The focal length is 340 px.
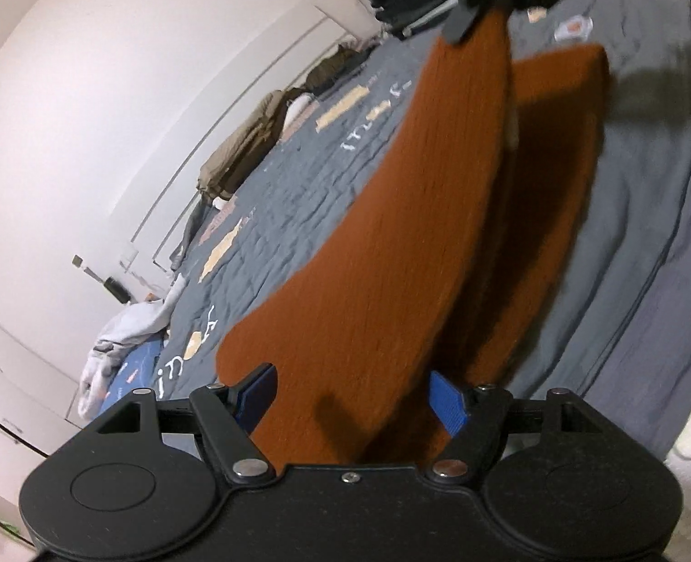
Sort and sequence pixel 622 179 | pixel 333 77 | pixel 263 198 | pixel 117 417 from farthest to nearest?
pixel 333 77
pixel 263 198
pixel 622 179
pixel 117 417

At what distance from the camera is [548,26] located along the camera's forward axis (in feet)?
1.028

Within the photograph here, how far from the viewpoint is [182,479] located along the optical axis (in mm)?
51

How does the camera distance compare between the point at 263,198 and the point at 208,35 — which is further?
the point at 208,35

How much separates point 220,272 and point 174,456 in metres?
0.668

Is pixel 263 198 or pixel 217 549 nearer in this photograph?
pixel 217 549

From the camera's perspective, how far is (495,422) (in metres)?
0.075

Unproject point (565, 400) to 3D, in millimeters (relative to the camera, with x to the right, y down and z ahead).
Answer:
(64, 34, 80)

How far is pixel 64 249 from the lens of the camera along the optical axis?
4.932 ft

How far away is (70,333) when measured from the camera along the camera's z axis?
1.648 m

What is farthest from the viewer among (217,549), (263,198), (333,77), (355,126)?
(333,77)

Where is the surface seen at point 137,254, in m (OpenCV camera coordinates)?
(-1.168, -0.156, 1.661)

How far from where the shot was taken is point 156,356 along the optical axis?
868 mm

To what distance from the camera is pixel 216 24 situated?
139.9 cm

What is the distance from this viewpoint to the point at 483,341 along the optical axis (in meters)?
0.158

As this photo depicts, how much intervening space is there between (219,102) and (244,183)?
1.969ft

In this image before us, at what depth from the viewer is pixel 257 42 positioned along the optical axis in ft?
4.900

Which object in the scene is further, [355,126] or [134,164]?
[134,164]

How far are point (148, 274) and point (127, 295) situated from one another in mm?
196

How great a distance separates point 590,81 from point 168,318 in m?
1.129

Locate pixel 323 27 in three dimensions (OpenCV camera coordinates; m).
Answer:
(-0.136, -1.460, 1.571)

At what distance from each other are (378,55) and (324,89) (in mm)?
363

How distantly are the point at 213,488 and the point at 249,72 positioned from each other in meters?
1.945
